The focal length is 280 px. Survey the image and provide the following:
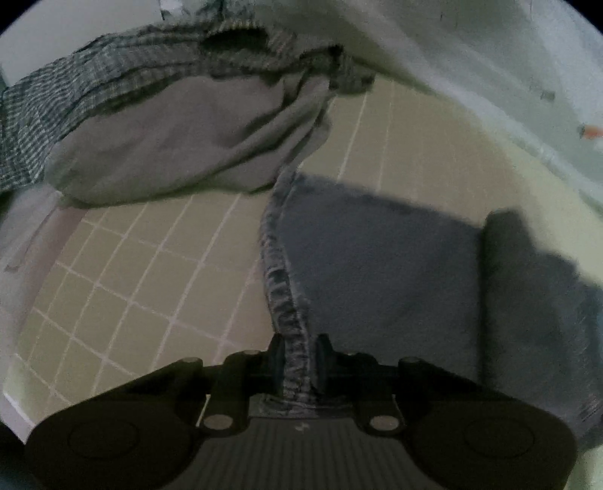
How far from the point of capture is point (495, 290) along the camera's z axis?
206mm

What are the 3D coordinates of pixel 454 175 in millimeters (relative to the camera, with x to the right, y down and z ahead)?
(179, -113, 285)

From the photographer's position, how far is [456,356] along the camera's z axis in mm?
181

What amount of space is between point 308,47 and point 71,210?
322 millimetres

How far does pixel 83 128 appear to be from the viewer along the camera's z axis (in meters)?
0.187

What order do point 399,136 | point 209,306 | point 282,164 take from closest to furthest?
point 209,306
point 282,164
point 399,136

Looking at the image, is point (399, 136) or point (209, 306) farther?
point (399, 136)

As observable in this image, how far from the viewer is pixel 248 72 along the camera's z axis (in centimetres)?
25.0

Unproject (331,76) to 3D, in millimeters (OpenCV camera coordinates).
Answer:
(36, -250, 297)

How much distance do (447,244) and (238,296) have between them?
0.601 ft

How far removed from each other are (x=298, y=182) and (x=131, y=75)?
0.222 meters

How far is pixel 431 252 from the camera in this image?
221 millimetres

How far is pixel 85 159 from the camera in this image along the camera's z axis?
188 mm

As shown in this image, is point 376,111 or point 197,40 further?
point 376,111

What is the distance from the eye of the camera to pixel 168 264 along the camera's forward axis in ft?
0.630

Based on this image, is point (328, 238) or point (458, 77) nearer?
point (328, 238)

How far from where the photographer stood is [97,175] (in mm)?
193

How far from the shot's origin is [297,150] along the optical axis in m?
0.249

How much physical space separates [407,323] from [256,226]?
136 mm

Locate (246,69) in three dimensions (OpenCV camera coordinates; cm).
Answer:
(-6.4, -22.4, 25.0)

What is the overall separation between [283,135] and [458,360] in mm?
246

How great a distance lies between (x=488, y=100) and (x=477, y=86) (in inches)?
1.26

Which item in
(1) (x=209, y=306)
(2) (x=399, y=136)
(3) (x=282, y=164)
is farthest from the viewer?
(2) (x=399, y=136)
